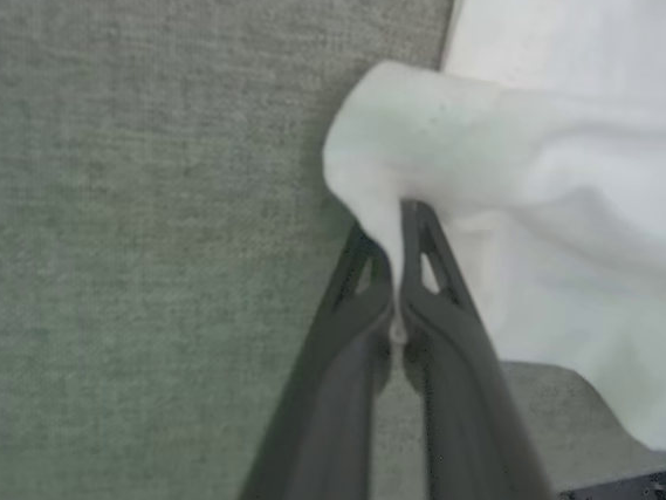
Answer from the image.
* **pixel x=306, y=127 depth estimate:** 9.2 cm.
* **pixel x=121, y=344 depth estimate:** 9.9 cm.
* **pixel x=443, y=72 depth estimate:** 9.3 cm.
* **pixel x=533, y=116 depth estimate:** 9.2 cm.
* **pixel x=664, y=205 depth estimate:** 10.5 cm.
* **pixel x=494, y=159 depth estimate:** 9.3 cm.
